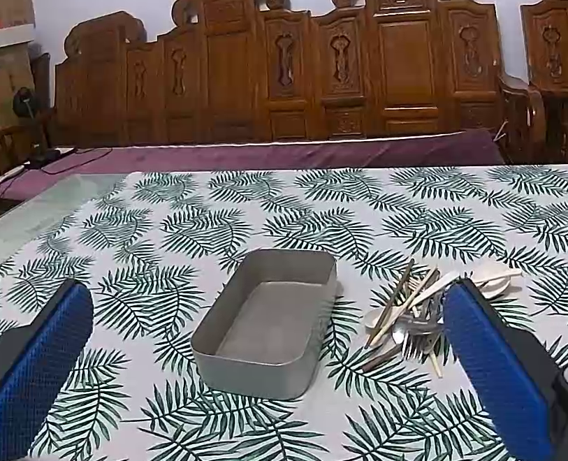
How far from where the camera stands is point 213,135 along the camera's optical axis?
5.726ft

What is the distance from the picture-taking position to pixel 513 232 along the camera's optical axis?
618 mm

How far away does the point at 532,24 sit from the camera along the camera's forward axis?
4.063 ft

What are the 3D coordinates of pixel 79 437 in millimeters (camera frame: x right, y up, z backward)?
(-208, -226, -378)

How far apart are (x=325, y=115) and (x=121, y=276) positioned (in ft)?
3.678

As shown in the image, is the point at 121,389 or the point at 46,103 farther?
the point at 46,103

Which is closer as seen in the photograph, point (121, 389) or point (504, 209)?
point (121, 389)

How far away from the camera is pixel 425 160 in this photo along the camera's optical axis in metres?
1.247

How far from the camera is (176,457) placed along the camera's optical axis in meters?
0.361

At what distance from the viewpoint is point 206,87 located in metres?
1.711

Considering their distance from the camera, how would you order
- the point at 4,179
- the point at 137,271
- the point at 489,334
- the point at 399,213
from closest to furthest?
the point at 489,334
the point at 137,271
the point at 399,213
the point at 4,179

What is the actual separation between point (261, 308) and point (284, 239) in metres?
0.185

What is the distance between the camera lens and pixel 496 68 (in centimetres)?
132.5

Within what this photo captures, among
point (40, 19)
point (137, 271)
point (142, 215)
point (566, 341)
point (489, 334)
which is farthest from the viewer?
point (40, 19)

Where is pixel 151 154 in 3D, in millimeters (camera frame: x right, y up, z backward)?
(-551, 309, -1705)

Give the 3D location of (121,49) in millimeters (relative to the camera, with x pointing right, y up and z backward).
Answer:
(-772, 842, -1805)

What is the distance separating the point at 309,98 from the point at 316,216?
3.060 ft

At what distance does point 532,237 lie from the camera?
59.6 centimetres

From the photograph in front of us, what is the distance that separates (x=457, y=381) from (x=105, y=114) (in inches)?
77.94

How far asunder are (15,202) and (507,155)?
1809 mm

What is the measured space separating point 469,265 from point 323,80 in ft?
3.799

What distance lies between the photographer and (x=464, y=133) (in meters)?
1.390

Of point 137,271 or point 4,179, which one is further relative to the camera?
point 4,179
